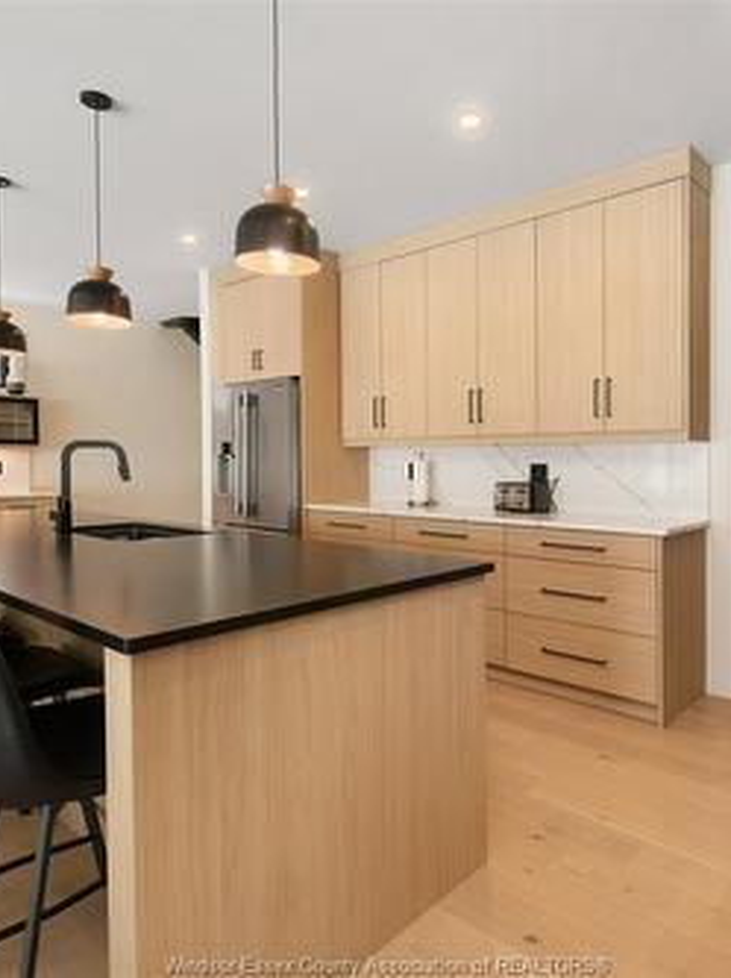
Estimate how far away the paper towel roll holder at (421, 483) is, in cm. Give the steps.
Edge pixels: (418, 450), (420, 508)
Real size ≈ 37.9 cm
Size in the image = √((420 − 418)² + (508 − 450)²) = 58 px
Focal length ≈ 680 px
Depth = focal length × real size ÷ size in the image = 680 × 37.9 ÷ 58 = 444.3 cm
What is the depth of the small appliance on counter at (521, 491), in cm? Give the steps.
Edge pixels: (493, 488), (554, 488)
Real size ≈ 34.8 cm
Size in the image = 554 − 493 = 61 px
Depth = focal length × real size ÷ size in the image = 680 × 34.8 ÷ 61 = 387.9 cm
